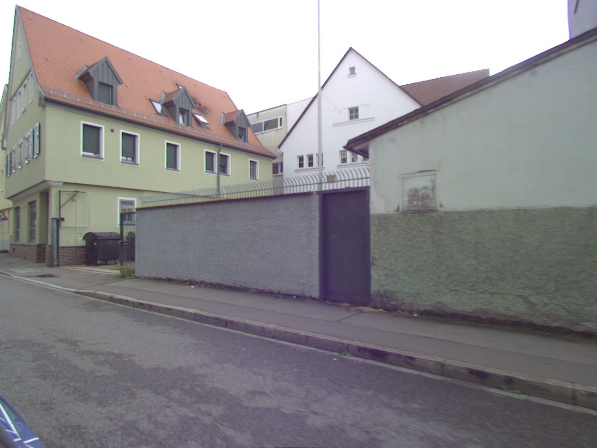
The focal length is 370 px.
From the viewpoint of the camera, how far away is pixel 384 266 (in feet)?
21.1

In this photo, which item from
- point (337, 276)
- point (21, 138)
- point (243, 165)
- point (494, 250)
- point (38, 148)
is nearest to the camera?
point (494, 250)

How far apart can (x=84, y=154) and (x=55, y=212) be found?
9.43ft

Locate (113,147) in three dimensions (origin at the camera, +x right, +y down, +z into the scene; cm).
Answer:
(-890, -357, 1787)

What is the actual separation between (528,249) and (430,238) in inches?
53.0

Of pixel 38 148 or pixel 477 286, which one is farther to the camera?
pixel 38 148

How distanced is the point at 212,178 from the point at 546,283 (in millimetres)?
20172

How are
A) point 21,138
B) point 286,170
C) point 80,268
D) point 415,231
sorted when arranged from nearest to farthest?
point 415,231, point 80,268, point 21,138, point 286,170

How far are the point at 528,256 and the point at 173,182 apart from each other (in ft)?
61.2

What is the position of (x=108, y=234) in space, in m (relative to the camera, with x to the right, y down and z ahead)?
(-8.73, 0.48, 17.04)

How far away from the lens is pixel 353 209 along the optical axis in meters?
7.00

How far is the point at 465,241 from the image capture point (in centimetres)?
563

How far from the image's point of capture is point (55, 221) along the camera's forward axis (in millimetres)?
15813

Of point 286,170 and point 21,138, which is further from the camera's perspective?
point 286,170

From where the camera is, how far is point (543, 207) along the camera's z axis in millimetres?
5025

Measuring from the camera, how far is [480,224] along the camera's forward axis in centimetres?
551

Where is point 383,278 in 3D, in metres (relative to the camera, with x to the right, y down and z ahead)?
(1.46, 0.90, 6.38)

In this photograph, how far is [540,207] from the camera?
5.06m

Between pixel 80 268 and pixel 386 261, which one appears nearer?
pixel 386 261

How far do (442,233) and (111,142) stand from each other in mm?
16880

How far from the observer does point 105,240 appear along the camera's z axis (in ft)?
53.5

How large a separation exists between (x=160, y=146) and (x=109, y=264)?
257 inches

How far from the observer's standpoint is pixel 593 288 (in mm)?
4684
